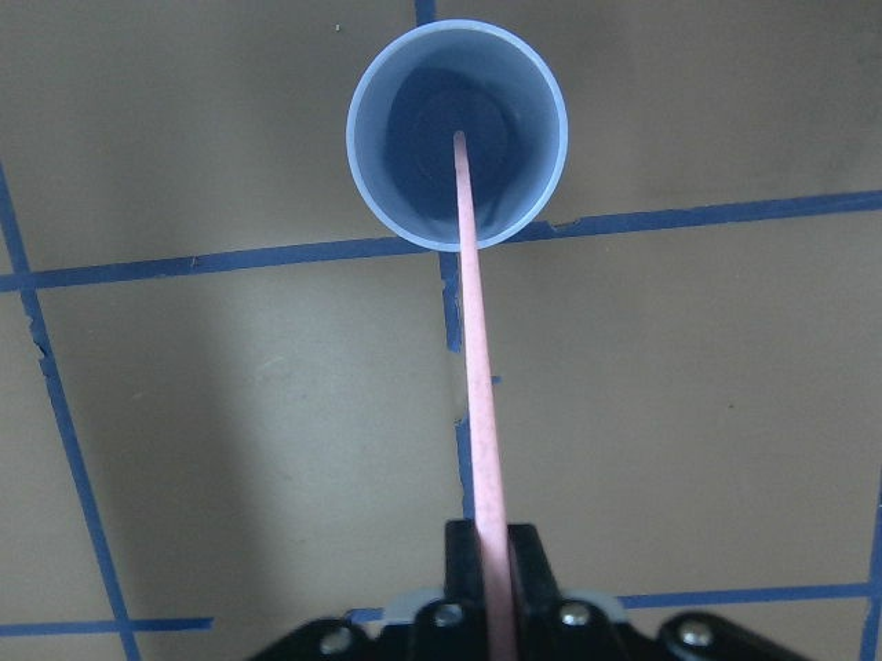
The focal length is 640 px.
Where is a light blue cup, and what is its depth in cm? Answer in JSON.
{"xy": [448, 76], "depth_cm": 29.9}
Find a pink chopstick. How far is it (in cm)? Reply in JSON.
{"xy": [491, 522], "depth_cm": 15.2}
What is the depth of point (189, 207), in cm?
34.5
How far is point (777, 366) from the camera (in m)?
0.354
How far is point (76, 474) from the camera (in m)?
0.399
